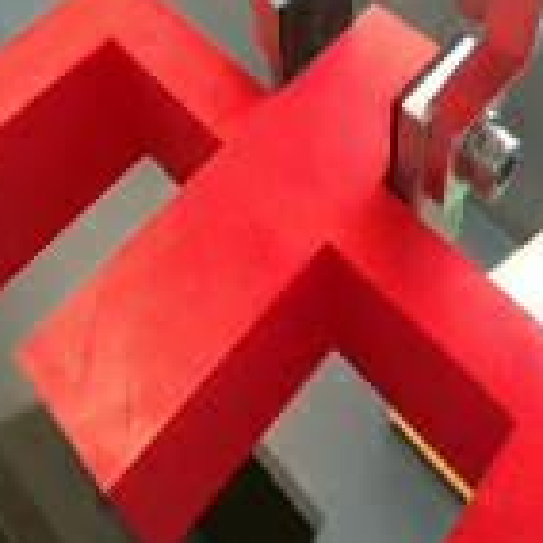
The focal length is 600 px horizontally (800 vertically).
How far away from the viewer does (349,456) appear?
30.9cm

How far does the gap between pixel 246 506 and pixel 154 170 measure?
0.818ft

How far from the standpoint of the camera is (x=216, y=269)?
0.12 m

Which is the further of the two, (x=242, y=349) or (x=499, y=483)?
(x=242, y=349)

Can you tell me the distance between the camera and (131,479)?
10.1cm

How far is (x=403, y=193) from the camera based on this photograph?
4.77 inches

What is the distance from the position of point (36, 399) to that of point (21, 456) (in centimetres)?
3.4

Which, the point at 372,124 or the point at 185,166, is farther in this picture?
the point at 185,166

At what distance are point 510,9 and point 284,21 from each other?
0.177 feet

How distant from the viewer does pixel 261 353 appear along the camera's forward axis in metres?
0.12

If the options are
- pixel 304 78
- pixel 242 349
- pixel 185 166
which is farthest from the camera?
pixel 185 166

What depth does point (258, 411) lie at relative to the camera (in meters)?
0.12

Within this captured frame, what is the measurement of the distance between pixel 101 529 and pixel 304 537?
80 millimetres

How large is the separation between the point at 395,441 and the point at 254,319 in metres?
0.24

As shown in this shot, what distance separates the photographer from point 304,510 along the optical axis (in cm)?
21.0

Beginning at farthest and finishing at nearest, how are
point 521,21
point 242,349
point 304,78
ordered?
1. point 304,78
2. point 242,349
3. point 521,21

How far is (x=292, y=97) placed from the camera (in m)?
0.13

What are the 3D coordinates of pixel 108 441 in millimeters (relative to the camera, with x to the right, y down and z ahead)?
(-27, 21, 101)

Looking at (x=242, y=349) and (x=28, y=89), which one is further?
(x=28, y=89)

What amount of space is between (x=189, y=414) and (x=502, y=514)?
2.12 inches

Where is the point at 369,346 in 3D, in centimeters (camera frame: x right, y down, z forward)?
(2.0, 1.2, 12.2)

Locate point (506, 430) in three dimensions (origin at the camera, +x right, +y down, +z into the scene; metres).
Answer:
(0.040, 0.020, 0.097)

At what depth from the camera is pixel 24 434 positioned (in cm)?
25.1
